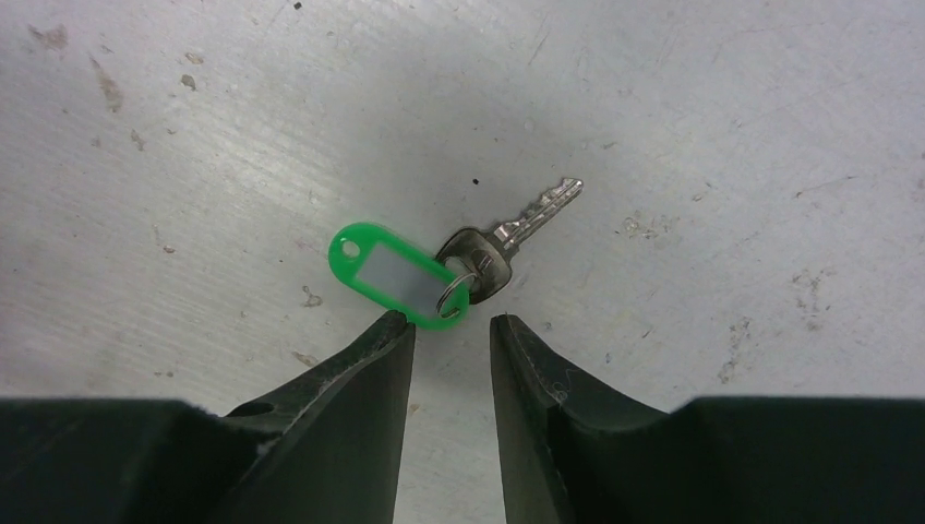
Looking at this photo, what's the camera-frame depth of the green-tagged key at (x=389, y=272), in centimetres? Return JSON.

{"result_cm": 15.3}

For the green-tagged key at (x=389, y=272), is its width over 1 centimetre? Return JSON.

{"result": true}

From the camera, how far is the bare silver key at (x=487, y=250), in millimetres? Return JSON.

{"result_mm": 152}

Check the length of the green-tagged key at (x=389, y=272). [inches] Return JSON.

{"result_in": 1.9}

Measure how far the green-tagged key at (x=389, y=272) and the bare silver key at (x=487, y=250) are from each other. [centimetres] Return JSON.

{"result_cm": 3.2}

